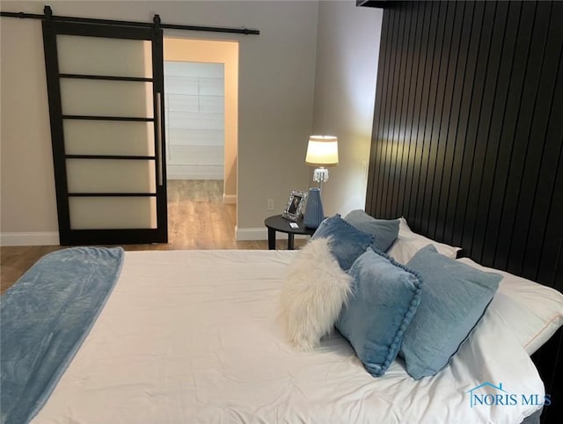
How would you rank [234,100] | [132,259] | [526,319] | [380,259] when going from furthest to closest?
[234,100], [132,259], [380,259], [526,319]

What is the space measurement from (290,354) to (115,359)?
0.58m

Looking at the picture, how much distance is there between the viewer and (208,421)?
3.61 feet

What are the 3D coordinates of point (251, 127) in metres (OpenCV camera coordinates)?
(-0.32, -0.90, 4.32)

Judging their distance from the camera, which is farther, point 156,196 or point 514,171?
point 156,196

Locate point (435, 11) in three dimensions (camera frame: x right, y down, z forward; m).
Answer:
(0.78, -1.01, 2.07)

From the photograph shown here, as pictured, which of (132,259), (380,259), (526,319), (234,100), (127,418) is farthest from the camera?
(234,100)

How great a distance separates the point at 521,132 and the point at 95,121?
3.72m

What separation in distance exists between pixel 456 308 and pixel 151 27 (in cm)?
372

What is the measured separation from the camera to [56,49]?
12.3ft

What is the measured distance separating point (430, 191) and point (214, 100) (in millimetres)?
6498

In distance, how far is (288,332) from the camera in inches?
58.9

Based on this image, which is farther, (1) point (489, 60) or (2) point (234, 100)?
(2) point (234, 100)

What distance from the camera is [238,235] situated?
457 centimetres

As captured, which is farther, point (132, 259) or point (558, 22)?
point (132, 259)

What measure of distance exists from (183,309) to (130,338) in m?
0.27

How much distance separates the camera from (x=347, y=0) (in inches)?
132

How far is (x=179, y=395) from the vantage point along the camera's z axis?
3.87ft

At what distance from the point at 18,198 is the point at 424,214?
3879mm

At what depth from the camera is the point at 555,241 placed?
4.54ft

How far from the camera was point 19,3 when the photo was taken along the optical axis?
11.9 ft

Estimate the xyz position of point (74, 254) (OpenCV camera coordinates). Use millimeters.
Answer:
(-1120, 231, 2207)

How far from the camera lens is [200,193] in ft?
22.6
